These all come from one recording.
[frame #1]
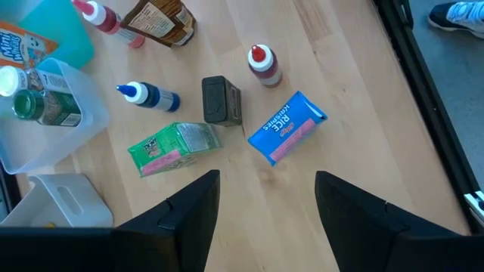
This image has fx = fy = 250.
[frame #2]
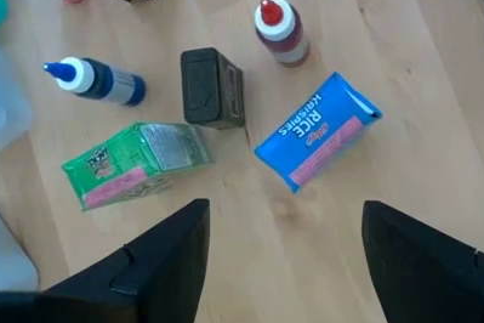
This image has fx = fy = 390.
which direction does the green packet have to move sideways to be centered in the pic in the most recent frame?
right
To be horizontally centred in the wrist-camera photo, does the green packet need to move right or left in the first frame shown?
right
